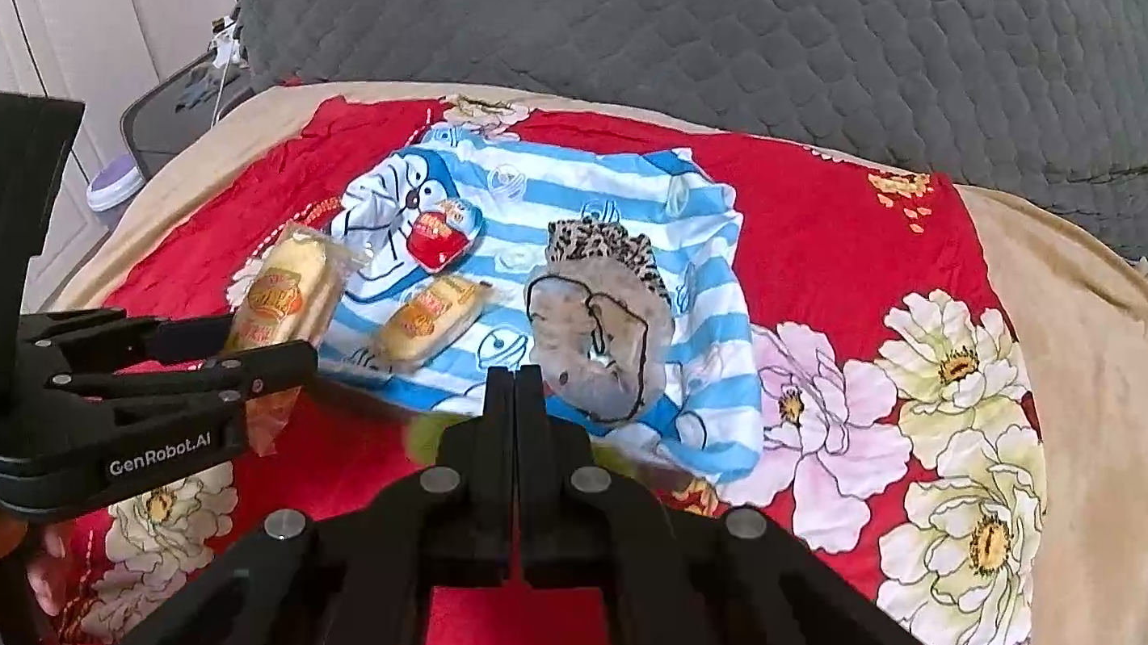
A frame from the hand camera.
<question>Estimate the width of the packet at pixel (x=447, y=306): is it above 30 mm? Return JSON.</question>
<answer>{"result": true}</answer>
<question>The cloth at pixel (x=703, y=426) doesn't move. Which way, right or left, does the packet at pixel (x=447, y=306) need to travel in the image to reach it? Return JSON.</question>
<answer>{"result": "right"}</answer>
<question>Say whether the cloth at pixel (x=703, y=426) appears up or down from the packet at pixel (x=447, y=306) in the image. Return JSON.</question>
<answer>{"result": "down"}</answer>
